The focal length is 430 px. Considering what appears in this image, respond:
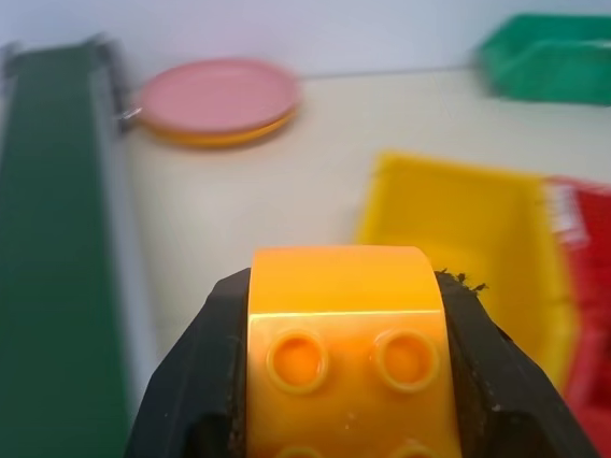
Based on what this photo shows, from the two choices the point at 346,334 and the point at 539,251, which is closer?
the point at 346,334

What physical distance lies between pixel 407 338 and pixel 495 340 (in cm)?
1.4

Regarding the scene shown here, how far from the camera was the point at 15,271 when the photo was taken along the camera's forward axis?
24.5cm

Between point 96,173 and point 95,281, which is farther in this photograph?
point 96,173

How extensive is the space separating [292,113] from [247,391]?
1.474 feet

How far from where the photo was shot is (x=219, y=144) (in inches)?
18.16

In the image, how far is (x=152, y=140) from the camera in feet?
1.588

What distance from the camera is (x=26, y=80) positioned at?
0.455 m

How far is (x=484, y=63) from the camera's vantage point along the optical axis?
1.909 feet

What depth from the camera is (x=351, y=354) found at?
0.228 feet

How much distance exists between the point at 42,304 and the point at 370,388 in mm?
223

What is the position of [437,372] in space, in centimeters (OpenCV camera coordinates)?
(2.1, 2.3, 6.7)

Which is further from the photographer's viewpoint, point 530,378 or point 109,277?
point 109,277

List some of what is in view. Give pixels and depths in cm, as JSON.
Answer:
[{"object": "orange-yellow studded block", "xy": [342, 358], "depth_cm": 6.9}]

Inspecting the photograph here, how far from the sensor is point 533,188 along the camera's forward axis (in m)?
0.293

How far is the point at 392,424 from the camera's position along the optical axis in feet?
0.219

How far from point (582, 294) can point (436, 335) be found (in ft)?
0.635

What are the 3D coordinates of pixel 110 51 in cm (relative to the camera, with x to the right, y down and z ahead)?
(-24.0, -22.0, 51.7)
